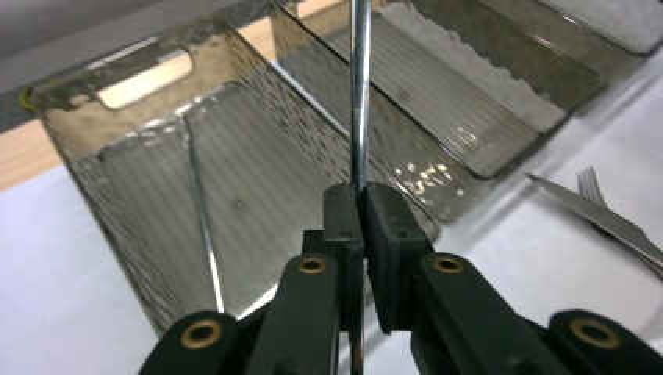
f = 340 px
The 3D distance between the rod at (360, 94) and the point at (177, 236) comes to 9.0in.
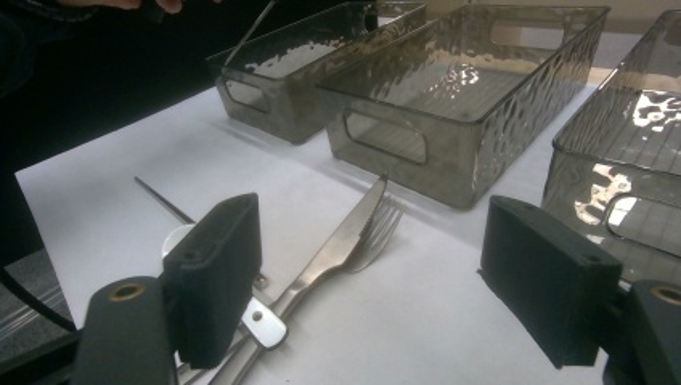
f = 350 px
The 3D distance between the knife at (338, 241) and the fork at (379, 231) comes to 1.4in.
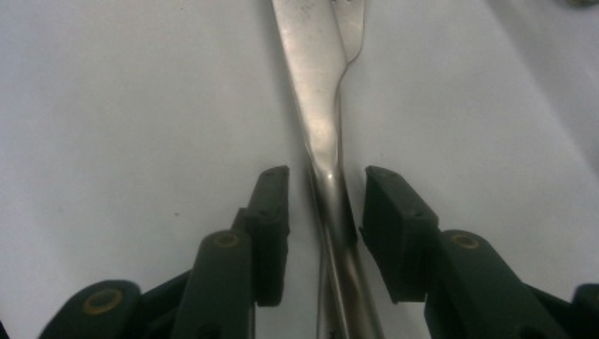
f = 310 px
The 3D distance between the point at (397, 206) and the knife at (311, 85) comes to 2.0in.
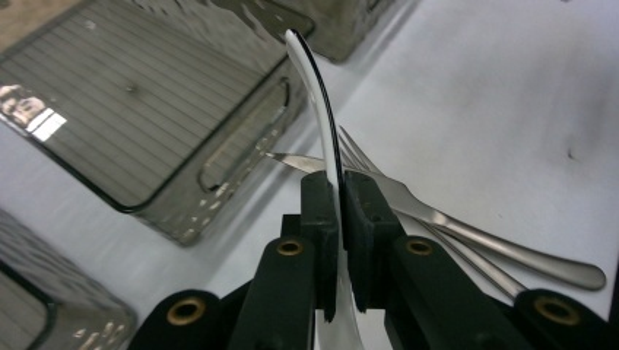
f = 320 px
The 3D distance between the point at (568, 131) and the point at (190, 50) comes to 12.9in.
